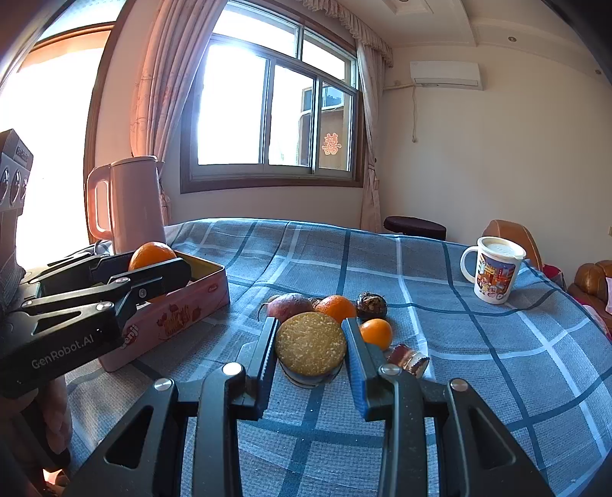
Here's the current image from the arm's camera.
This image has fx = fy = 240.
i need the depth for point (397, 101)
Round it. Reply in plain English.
As far as I can tell, point (397, 101) is 207 centimetres from the camera.
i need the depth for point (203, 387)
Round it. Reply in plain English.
As far as I can tell, point (203, 387) is 7 centimetres from the camera.
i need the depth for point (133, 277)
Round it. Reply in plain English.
As far as I can tell, point (133, 277) is 10 centimetres from the camera.
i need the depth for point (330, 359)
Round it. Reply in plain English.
As far as I can tell, point (330, 359) is 10 centimetres from the camera.
